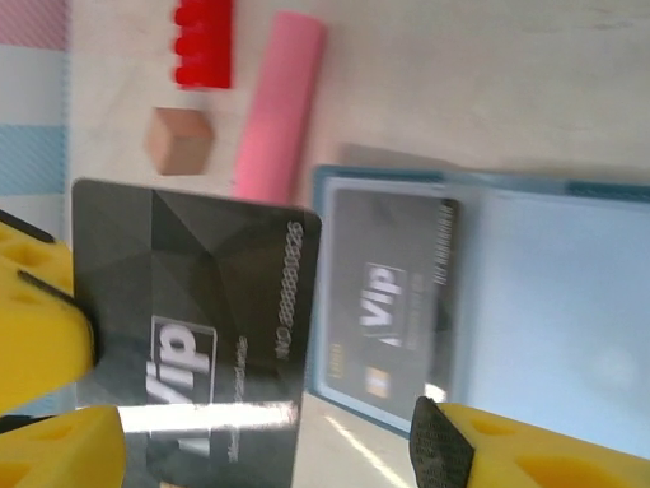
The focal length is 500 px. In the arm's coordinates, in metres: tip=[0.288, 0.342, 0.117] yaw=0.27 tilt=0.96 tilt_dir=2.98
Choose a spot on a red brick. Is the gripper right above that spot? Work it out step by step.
Red brick: pixel (206, 27)
Spot straight below the gripper: (305, 416)
Offset right in the image: about -0.169 m
Offset up in the image: about 0.130 m
Image right, in the arm's axes = (cos(yaw), sin(yaw)) = (cos(0.27), sin(0.27)) = (0.964, 0.267)
Image up, in the arm's axes = (-sin(yaw), cos(yaw)) = (-0.267, 0.964)
Move = offset right * image right + offset up * image up = -0.169 * (0.964, 0.267) + 0.130 * (-0.267, 0.964) = (-0.198, 0.080) m
New position = tip + move = (0.288, 0.342) + (-0.198, 0.080) = (0.090, 0.422) m
Distance to move = sqrt((-0.198)^2 + 0.080^2) = 0.214 m
Lined up (within 0.02 m)? 0.214 >= 0.02, so no
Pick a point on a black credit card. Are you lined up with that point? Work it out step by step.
Black credit card: pixel (193, 317)
Spot straight below the gripper: (305, 416)
Offset right in the image: about -0.018 m
Offset up in the image: about 0.018 m
Image right, in the arm's axes = (cos(yaw), sin(yaw)) = (cos(0.27), sin(0.27)) = (0.964, 0.267)
Image up, in the arm's axes = (-sin(yaw), cos(yaw)) = (-0.267, 0.964)
Move = offset right * image right + offset up * image up = -0.018 * (0.964, 0.267) + 0.018 * (-0.267, 0.964) = (-0.022, 0.013) m
New position = tip + move = (0.288, 0.342) + (-0.022, 0.013) = (0.266, 0.355) m
Distance to move = sqrt((-0.022)^2 + 0.013^2) = 0.026 m
Lined up (within 0.02 m)? 0.026 >= 0.02, so no
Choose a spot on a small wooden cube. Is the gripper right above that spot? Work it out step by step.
Small wooden cube: pixel (177, 139)
Spot straight below the gripper: (305, 416)
Offset right in the image: about -0.194 m
Offset up in the image: about 0.072 m
Image right, in the arm's axes = (cos(yaw), sin(yaw)) = (cos(0.27), sin(0.27)) = (0.964, 0.267)
Image up, in the arm's axes = (-sin(yaw), cos(yaw)) = (-0.267, 0.964)
Move = offset right * image right + offset up * image up = -0.194 * (0.964, 0.267) + 0.072 * (-0.267, 0.964) = (-0.206, 0.018) m
New position = tip + move = (0.288, 0.342) + (-0.206, 0.018) = (0.082, 0.360) m
Distance to move = sqrt((-0.206)^2 + 0.018^2) = 0.207 m
Lined up (within 0.02 m)? 0.207 >= 0.02, so no
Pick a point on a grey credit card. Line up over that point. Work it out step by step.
Grey credit card: pixel (386, 303)
Spot straight below the gripper: (305, 416)
Offset right in the image: about -0.051 m (as if seen from straight overhead; perspective puts the point's pixel right of the landing spot)
Offset up in the image: about 0.000 m
Image right, in the arm's axes = (cos(yaw), sin(yaw)) = (cos(0.27), sin(0.27)) = (0.964, 0.267)
Image up, in the arm's axes = (-sin(yaw), cos(yaw)) = (-0.267, 0.964)
Move = offset right * image right + offset up * image up = -0.051 * (0.964, 0.267) + 0.000 * (-0.267, 0.964) = (-0.049, -0.014) m
New position = tip + move = (0.288, 0.342) + (-0.049, -0.014) = (0.239, 0.328) m
Distance to move = sqrt((-0.049)^2 + (-0.014)^2) = 0.051 m
Lined up before the move (within 0.02 m)? 0.051 >= 0.02, so no
